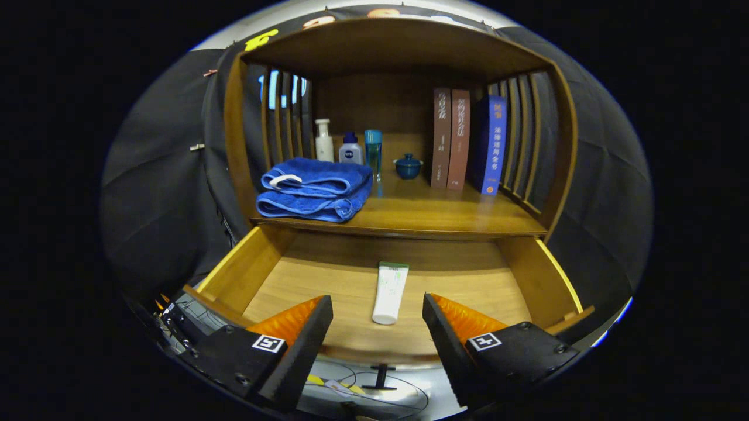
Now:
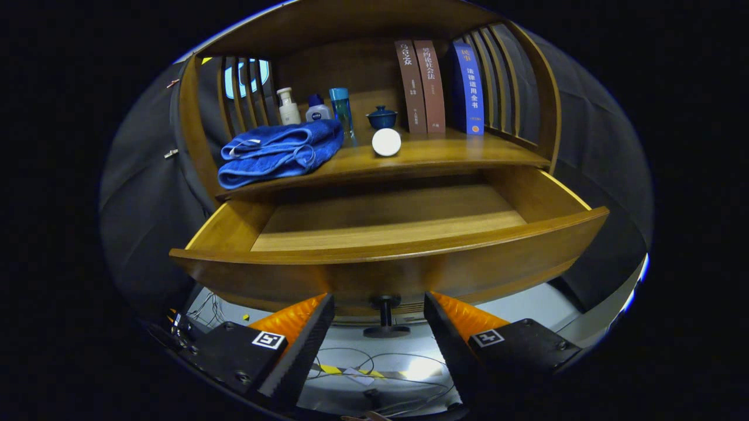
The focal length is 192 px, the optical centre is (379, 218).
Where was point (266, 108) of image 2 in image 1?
[303, 134]
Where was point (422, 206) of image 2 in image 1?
[428, 256]
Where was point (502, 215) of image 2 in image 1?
[496, 270]
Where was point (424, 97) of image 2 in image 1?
[450, 154]
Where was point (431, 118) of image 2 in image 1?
[452, 176]
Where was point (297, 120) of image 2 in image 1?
[331, 156]
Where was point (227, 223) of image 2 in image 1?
[256, 245]
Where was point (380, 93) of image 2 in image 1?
[410, 137]
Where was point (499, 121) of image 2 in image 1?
[513, 182]
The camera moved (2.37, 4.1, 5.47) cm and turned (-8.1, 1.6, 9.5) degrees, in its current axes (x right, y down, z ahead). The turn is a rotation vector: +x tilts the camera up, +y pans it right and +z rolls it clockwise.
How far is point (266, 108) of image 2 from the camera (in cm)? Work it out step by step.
In image 1: (303, 134)
Lens distortion: too large to triangulate
Estimated depth: about 34.5 cm
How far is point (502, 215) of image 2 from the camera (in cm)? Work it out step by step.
In image 1: (496, 270)
Lens distortion: too large to triangulate
Estimated depth: about 28.5 cm
